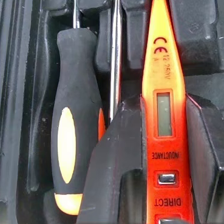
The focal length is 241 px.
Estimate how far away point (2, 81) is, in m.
0.11
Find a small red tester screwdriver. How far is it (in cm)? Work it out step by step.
Position in the image: (164, 107)
Endpoints: (142, 96), (185, 95)
Span in the image = sqrt((185 - 142)^2 + (96 - 95)^2) = 43 px
True span: about 1.7 cm
Depth = focal length * true span / span in the image = 241 * 1.7 / 43 = 9.5 cm
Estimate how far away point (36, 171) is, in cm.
10.6
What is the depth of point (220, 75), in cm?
11.2
